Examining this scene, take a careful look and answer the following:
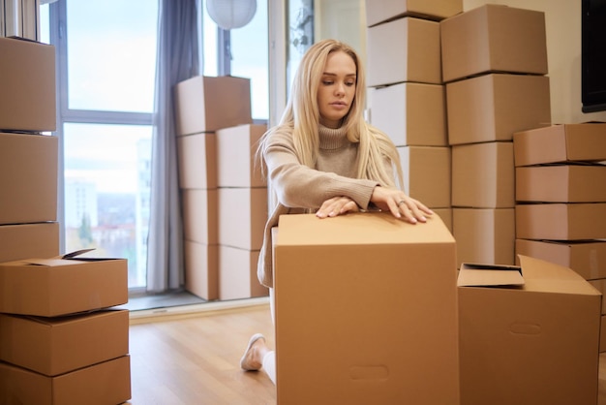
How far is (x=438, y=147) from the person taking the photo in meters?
2.50

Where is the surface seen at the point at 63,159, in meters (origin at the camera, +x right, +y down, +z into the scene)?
(-1.40, -0.25, 3.48)

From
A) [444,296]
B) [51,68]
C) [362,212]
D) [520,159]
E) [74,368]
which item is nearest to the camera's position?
[444,296]

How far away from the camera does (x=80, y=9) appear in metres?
3.51

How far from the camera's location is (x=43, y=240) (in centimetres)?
186

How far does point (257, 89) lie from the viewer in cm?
391

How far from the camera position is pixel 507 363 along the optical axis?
1.33 metres

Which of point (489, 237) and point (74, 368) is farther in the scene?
point (489, 237)

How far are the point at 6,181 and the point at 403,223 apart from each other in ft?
4.13

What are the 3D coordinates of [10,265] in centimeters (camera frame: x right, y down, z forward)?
(-81, 17, 164)

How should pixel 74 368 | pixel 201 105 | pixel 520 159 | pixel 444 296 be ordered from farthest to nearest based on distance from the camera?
pixel 201 105 > pixel 520 159 > pixel 74 368 > pixel 444 296

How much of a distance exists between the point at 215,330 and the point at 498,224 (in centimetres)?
127

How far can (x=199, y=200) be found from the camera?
3586 millimetres

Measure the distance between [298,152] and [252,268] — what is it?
184 cm

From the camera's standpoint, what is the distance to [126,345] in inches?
68.4

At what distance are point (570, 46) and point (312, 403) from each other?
227 cm

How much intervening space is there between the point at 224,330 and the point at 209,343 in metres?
0.20

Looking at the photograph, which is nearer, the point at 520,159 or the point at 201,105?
the point at 520,159

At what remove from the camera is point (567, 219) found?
2102 mm

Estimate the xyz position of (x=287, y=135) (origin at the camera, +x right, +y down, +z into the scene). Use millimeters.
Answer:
(-39, -174, 1546)

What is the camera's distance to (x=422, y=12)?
2.45m

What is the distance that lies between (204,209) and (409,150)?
5.00 ft
